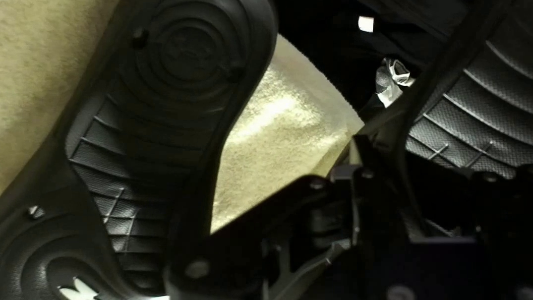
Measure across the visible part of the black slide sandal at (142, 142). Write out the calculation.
Real span ≈ 9.7 cm
Edges: (70, 100), (214, 185)
Span in pixels = sqrt((214 - 70)^2 + (185 - 100)^2) = 167 px
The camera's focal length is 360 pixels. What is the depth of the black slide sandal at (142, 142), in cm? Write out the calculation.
Depth = focal length * real span / span in pixels = 360 * 9.7 / 167 = 20.9 cm
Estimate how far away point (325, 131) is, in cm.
31.0
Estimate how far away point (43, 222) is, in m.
0.198
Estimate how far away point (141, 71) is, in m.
0.199
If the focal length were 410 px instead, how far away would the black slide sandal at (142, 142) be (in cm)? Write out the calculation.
Depth = focal length * real span / span in pixels = 410 * 9.7 / 167 = 23.8 cm
